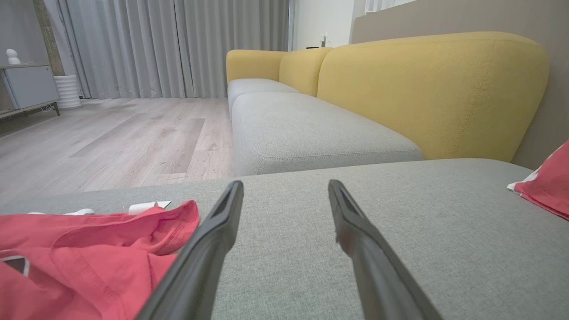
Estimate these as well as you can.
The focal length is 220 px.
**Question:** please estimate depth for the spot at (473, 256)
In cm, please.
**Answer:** 21.0 cm.

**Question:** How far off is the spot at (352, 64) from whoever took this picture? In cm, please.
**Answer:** 111.6 cm.

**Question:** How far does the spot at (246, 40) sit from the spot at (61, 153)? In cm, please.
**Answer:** 267.3 cm.

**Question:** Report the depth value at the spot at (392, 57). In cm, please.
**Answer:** 85.4 cm.

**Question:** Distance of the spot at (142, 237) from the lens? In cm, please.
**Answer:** 20.7 cm.

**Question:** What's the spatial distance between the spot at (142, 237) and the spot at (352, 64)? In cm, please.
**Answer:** 119.8 cm.

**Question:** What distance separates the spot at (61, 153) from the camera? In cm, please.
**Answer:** 129.0 cm.

